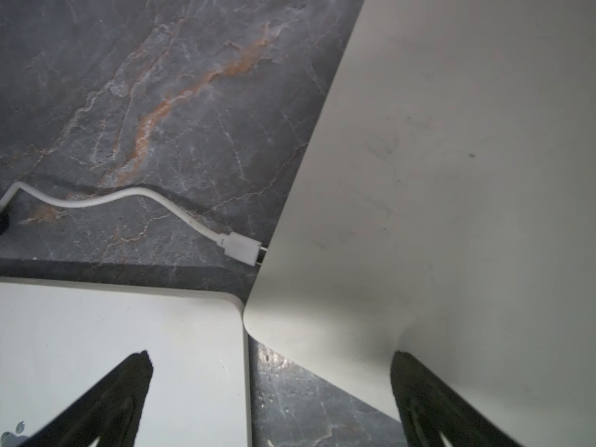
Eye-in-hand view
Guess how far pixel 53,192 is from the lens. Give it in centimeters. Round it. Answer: 13 cm
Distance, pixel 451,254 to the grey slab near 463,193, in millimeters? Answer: 21 mm
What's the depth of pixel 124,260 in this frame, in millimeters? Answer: 130 mm
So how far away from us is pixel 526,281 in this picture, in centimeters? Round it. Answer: 10 cm
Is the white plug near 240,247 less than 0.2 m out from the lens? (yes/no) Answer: Yes
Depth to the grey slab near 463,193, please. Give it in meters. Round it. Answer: 0.10 m
